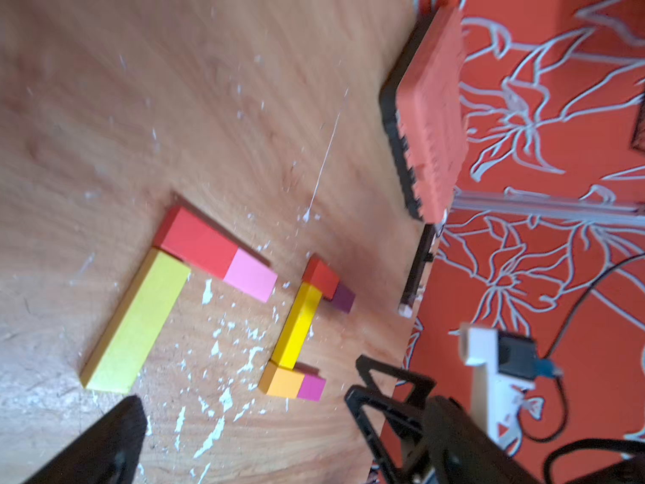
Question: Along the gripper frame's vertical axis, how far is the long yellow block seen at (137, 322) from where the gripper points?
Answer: 3.9 cm down.

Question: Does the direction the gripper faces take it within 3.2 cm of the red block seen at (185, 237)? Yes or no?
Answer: No.

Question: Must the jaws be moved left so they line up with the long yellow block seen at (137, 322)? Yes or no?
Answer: Yes.

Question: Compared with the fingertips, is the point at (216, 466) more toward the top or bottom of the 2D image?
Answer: Bottom.

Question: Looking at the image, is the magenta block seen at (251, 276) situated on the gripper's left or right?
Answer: Left.

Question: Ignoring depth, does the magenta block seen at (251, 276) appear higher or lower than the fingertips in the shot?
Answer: Higher.

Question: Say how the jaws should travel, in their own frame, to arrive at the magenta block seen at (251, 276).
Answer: 2.8 cm left / 4.9 cm down / 15.7 cm forward.

